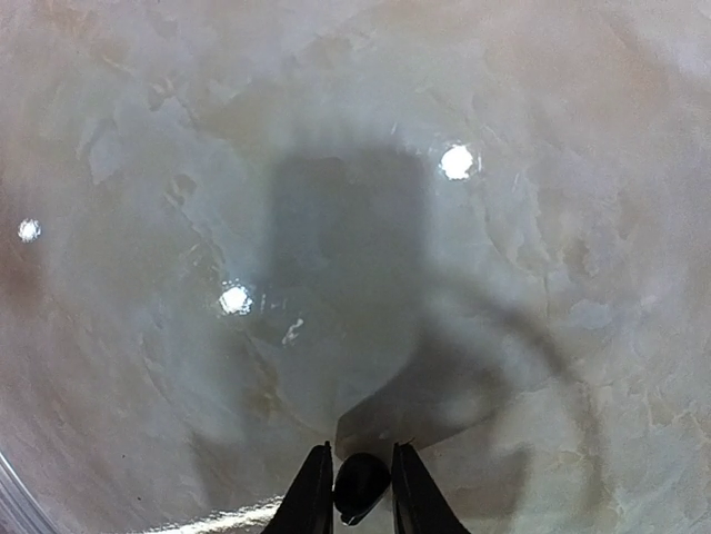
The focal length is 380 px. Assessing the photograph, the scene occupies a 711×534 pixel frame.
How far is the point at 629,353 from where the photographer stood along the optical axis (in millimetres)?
85

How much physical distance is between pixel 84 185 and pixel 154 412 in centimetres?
7.7

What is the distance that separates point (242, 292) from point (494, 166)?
0.070m

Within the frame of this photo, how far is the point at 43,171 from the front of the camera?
97mm

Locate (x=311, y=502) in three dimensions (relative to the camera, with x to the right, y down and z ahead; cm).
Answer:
(-0.9, 4.7, 6.6)

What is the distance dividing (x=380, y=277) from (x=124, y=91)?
0.091m

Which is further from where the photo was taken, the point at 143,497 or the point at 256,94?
the point at 143,497

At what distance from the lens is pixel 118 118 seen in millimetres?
91

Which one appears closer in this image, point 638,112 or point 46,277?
point 638,112

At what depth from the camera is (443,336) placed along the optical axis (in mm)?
91

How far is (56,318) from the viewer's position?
107 mm

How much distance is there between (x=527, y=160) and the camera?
81 millimetres

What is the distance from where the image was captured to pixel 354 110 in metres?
0.083

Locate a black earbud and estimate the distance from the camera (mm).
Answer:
(361,485), 93 mm

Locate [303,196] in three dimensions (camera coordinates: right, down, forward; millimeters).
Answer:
(-13, -16, 89)

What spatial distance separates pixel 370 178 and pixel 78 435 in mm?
154

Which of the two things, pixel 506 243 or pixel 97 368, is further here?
pixel 97 368

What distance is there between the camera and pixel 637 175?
7.7 centimetres
